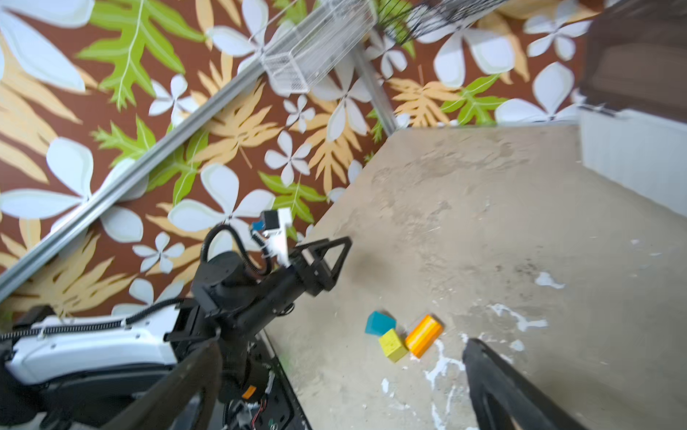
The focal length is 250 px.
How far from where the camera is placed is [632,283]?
301mm

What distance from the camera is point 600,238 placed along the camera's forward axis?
34.6 cm

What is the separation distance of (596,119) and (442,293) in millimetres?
314

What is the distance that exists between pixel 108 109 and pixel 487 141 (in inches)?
32.40

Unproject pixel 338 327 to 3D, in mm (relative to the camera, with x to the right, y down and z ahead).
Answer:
(-11, 210, 494)

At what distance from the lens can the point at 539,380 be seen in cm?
29.3

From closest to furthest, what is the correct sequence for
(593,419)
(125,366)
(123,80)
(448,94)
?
1. (593,419)
2. (125,366)
3. (123,80)
4. (448,94)

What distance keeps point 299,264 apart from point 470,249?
0.301 m

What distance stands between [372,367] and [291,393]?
0.171 m

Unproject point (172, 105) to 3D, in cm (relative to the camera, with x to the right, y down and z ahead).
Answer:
(-38.4, -22.9, 54.4)

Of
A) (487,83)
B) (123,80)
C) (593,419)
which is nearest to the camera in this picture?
(593,419)

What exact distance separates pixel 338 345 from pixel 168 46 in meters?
0.678

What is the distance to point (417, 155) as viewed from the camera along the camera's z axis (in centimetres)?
70.9

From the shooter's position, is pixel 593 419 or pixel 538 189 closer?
pixel 593 419

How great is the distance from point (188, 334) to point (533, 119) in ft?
2.558

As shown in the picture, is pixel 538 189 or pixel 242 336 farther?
pixel 538 189

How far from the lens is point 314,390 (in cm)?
43.9

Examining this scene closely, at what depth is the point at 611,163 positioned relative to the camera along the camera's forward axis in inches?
14.08

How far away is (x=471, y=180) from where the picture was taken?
54.0cm

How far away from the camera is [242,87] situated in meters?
0.603

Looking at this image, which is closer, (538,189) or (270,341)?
(538,189)

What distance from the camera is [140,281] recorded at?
23.28 inches

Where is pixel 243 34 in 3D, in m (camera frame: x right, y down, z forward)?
(-0.244, -0.412, 0.593)
